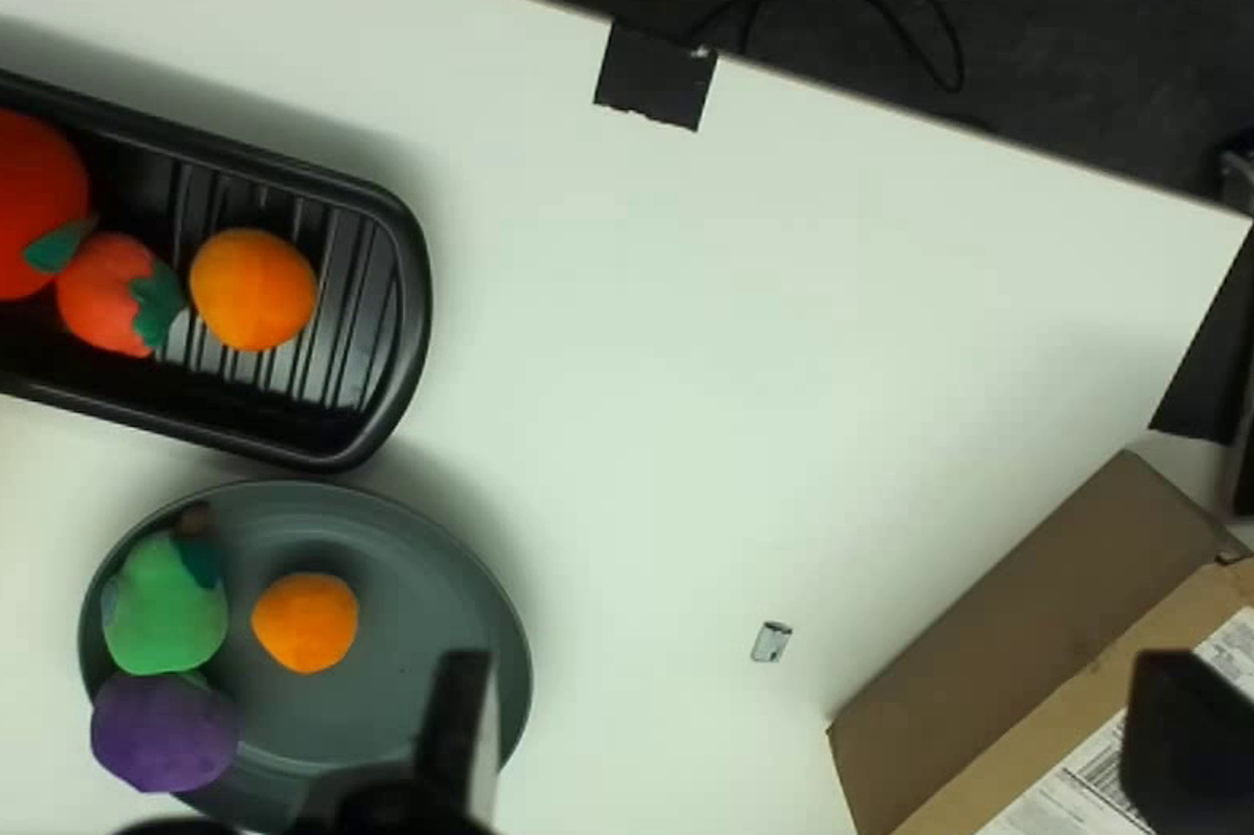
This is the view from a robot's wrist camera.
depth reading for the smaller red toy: 0.535 m.
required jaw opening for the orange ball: 0.058 m.
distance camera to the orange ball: 0.543 m.
